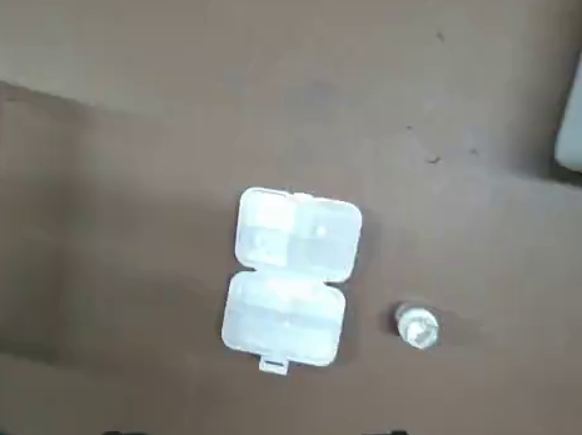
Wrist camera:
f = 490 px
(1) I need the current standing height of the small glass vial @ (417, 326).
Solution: Approximately 1.9 inches.
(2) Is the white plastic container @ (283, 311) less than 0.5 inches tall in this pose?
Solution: No.
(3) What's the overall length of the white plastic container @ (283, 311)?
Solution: Approximately 6.5 inches.
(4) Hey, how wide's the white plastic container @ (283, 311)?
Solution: Approximately 4.0 inches.
